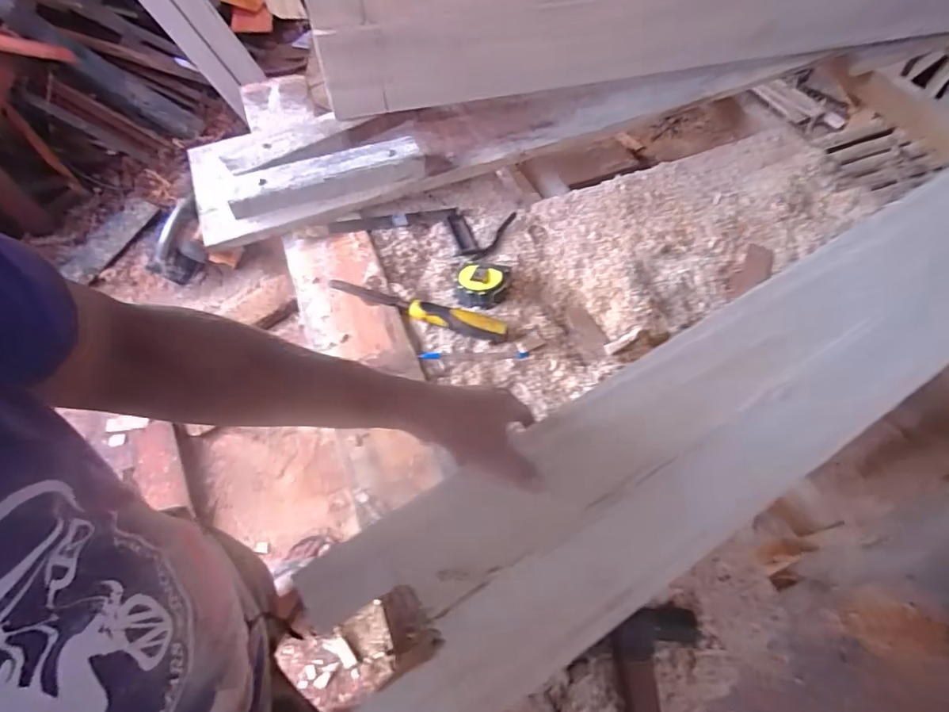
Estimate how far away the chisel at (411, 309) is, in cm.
67.0
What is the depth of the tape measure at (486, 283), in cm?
69.4
